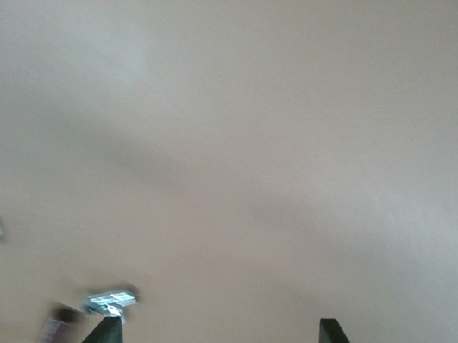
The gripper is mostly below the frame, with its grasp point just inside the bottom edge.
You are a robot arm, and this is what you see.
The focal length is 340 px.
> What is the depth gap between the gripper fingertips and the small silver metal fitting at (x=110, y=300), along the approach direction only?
Estimated 21.1 cm.
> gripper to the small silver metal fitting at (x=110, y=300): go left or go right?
Confirmed: left.
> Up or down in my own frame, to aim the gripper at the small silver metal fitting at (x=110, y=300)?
Go down.
